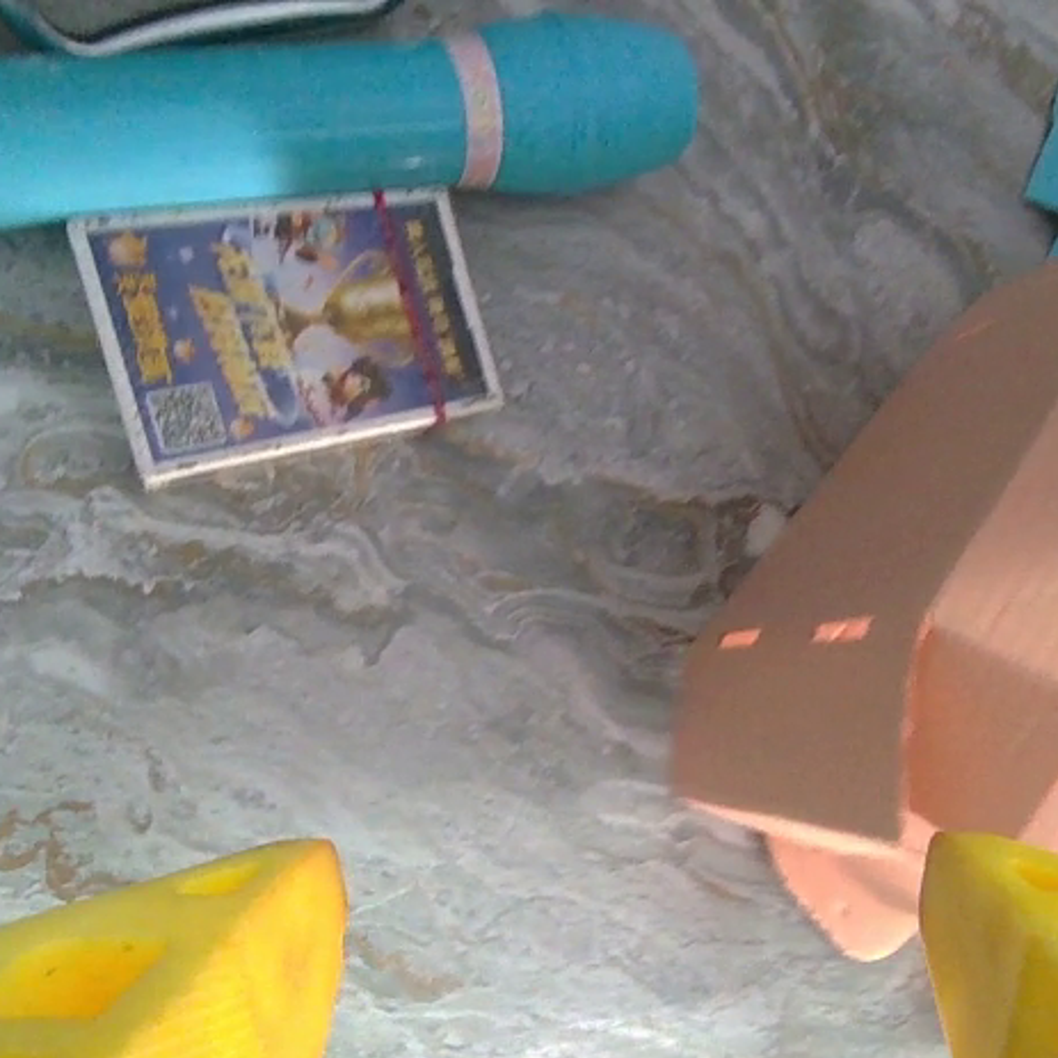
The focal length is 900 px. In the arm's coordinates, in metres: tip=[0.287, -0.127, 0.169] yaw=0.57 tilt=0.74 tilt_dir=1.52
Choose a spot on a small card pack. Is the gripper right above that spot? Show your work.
Small card pack: at (286, 298)
Where the gripper would land: (346, 759)
Offset right in the picture ~ -0.022 m
Offset up in the picture ~ 0.110 m
Picture right, in the arm's axes = (cos(yaw), sin(yaw)) = (cos(0.57), sin(0.57)) = (0.842, 0.540)
Picture up, in the arm's axes = (-sin(yaw), cos(yaw)) = (-0.540, 0.842)
Move = offset right * picture right + offset up * picture up = -0.022 * (0.842, 0.540) + 0.110 * (-0.540, 0.842) = (-0.078, 0.081) m
Goal = tip + move = (0.287, -0.127) + (-0.078, 0.081) = (0.209, -0.046) m
Distance to move = sqrt((-0.078)**2 + 0.081**2) = 0.112 m
Lined up (within 0.02 m)? 0.112 >= 0.02, so no
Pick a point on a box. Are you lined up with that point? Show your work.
Box: at (995, 572)
Where the gripper would land: (346, 759)
Offset right in the picture ~ 0.113 m
Offset up in the picture ~ 0.043 m
Picture right, in the arm's axes = (cos(yaw), sin(yaw)) = (cos(0.57), sin(0.57)) = (0.842, 0.540)
Picture up, in the arm's axes = (-sin(yaw), cos(yaw)) = (-0.540, 0.842)
Move = offset right * picture right + offset up * picture up = 0.113 * (0.842, 0.540) + 0.043 * (-0.540, 0.842) = (0.072, 0.097) m
Goal = tip + move = (0.287, -0.127) + (0.072, 0.097) = (0.359, -0.030) m
Distance to move = sqrt(0.072**2 + 0.097**2) = 0.121 m
Lined up (within 0.02 m)? 0.121 >= 0.02, so no
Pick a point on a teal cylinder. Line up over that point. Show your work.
Teal cylinder: at (286, 115)
Where the gripper would land: (346, 759)
Offset right in the picture ~ -0.027 m
Offset up in the picture ~ 0.145 m
Picture right, in the arm's axes = (cos(yaw), sin(yaw)) = (cos(0.57), sin(0.57)) = (0.842, 0.540)
Picture up, in the arm's axes = (-sin(yaw), cos(yaw)) = (-0.540, 0.842)
Move = offset right * picture right + offset up * picture up = -0.027 * (0.842, 0.540) + 0.145 * (-0.540, 0.842) = (-0.101, 0.108) m
Goal = tip + move = (0.287, -0.127) + (-0.101, 0.108) = (0.186, -0.019) m
Distance to move = sqrt((-0.101)**2 + 0.108**2) = 0.148 m
Lined up to begin with (within 0.02 m)? 0.148 >= 0.02, so no
